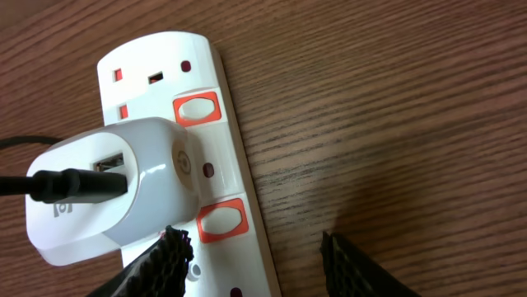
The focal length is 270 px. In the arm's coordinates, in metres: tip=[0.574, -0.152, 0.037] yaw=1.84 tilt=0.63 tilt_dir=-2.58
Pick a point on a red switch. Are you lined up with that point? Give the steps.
Red switch: pixel (220, 220)
Spot straight below the gripper: (278, 230)
Gap right in the picture ≈ -0.023 m
Gap up in the picture ≈ 0.006 m
Picture right, in the arm's axes = (cos(yaw), sin(yaw)) = (cos(1.84), sin(1.84)) = (-0.266, 0.964)
Picture up, in the arm's axes = (-sin(yaw), cos(yaw)) = (-0.964, -0.266)
Move = gap right × picture right + gap up × picture up = -0.023 × (-0.266, 0.964) + 0.006 × (-0.964, -0.266) = (0.000, -0.024) m
Target = tip + move = (0.574, -0.152) + (0.000, -0.024) = (0.574, -0.176) m
Length of the move = √(0.000² + (-0.024)²) = 0.024 m
Lined up (within 0.02 m)? 0.024 ≥ 0.02, so no
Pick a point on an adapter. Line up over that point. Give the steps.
Adapter: pixel (155, 177)
Spot straight below the gripper: (278, 230)
Gap right in the picture ≈ -0.035 m
Gap up in the picture ≈ 0.024 m
Picture right, in the arm's axes = (cos(yaw), sin(yaw)) = (cos(1.84), sin(1.84)) = (-0.266, 0.964)
Picture up, in the arm's axes = (-sin(yaw), cos(yaw)) = (-0.964, -0.266)
Move = gap right × picture right + gap up × picture up = -0.035 × (-0.266, 0.964) + 0.024 × (-0.964, -0.266) = (-0.014, -0.040) m
Target = tip + move = (0.574, -0.152) + (-0.014, -0.040) = (0.560, -0.192) m
Length of the move = √((-0.014)² + (-0.040)²) = 0.042 m
Already lined up (within 0.02 m)? 0.042 ≥ 0.02, so no
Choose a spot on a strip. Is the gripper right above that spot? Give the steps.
Strip: pixel (246, 272)
Spot straight below the gripper: (278, 230)
Gap right in the picture ≈ -0.011 m
Gap up in the picture ≈ -0.015 m
Picture right, in the arm's axes = (cos(yaw), sin(yaw)) = (cos(1.84), sin(1.84)) = (-0.266, 0.964)
Picture up, in the arm's axes = (-sin(yaw), cos(yaw)) = (-0.964, -0.266)
Move = gap right × picture right + gap up × picture up = -0.011 × (-0.266, 0.964) + (-0.015) × (-0.964, -0.266) = (0.017, -0.007) m
Target = tip + move = (0.574, -0.152) + (0.017, -0.007) = (0.591, -0.159) m
Length of the move = √(0.017² + (-0.007)²) = 0.018 m
Lined up (within 0.02 m)? 0.018 < 0.02, so yes
